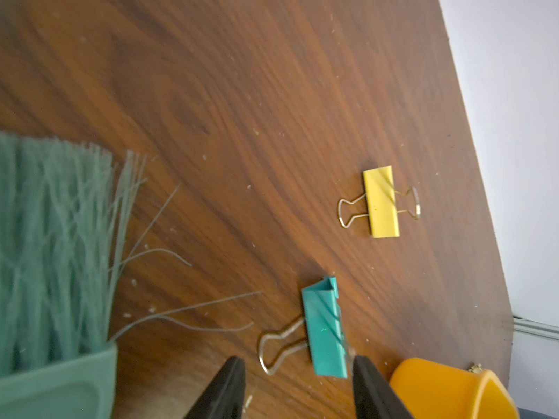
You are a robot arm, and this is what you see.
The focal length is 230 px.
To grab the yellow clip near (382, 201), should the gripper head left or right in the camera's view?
Right
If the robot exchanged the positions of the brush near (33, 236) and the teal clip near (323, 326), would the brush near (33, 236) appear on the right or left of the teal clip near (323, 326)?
Right
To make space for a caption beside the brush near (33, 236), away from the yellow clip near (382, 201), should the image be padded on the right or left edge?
Left
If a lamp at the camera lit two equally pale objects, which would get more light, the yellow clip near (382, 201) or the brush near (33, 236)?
The brush
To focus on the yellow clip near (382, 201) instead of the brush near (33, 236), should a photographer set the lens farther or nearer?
Farther
